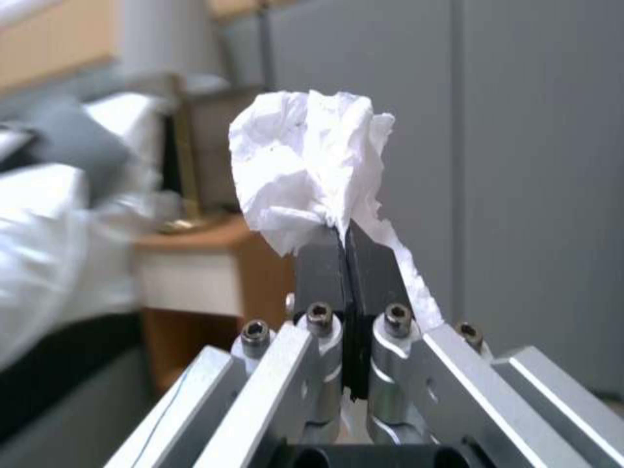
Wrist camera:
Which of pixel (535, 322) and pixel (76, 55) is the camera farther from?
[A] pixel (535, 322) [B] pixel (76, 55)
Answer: [B] pixel (76, 55)
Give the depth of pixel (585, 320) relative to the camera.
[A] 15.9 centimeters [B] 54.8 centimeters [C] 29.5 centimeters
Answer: [B] 54.8 centimeters
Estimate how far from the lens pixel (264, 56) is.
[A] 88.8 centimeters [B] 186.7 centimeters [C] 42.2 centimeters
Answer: [A] 88.8 centimeters
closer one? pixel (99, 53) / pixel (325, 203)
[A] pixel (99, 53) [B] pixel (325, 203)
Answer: [B] pixel (325, 203)
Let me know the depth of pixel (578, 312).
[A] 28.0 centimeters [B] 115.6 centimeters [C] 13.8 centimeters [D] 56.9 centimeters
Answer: [D] 56.9 centimeters
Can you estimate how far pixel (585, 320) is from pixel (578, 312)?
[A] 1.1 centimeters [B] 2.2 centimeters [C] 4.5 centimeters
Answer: [B] 2.2 centimeters
